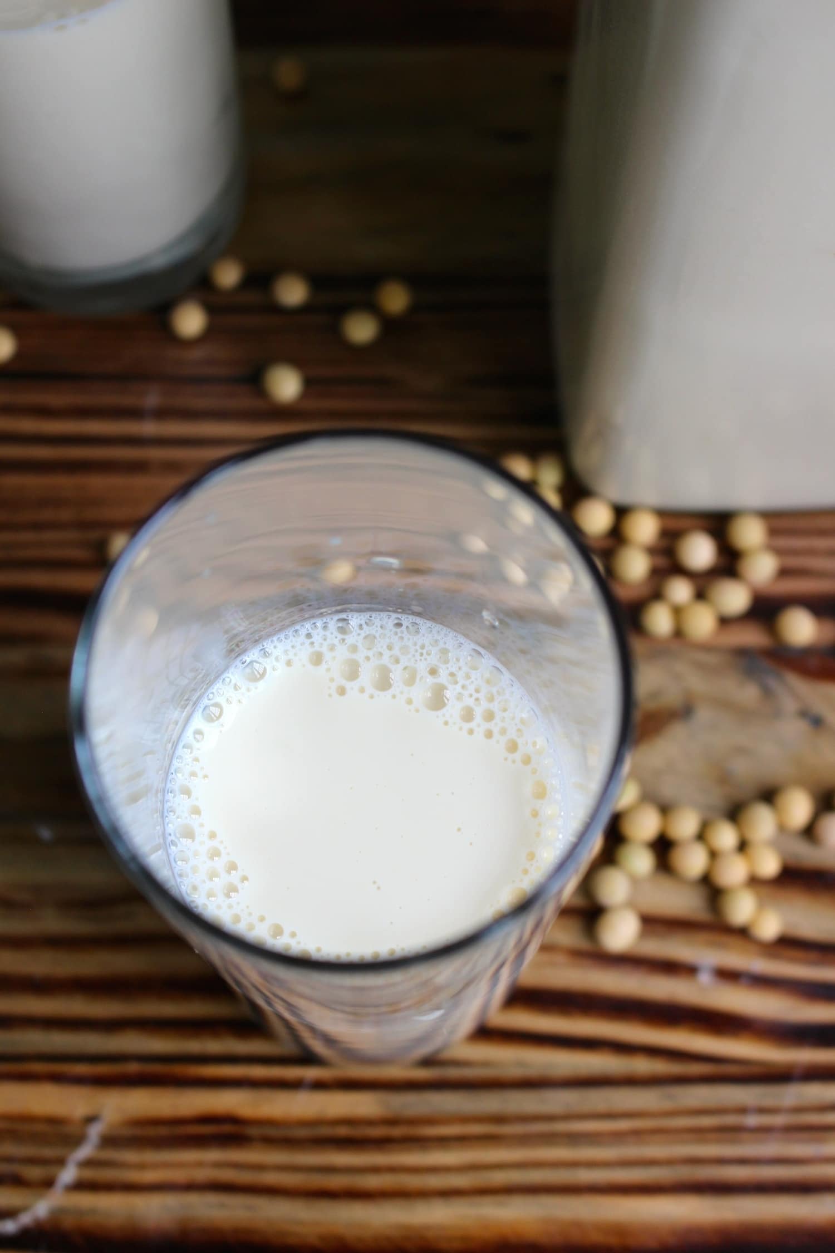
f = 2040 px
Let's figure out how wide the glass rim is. 7.4 cm.
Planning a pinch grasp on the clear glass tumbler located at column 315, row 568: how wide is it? 8.2 cm.
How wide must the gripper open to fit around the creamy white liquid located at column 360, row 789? 6.1 cm.
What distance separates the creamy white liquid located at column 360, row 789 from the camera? 31.4 cm.
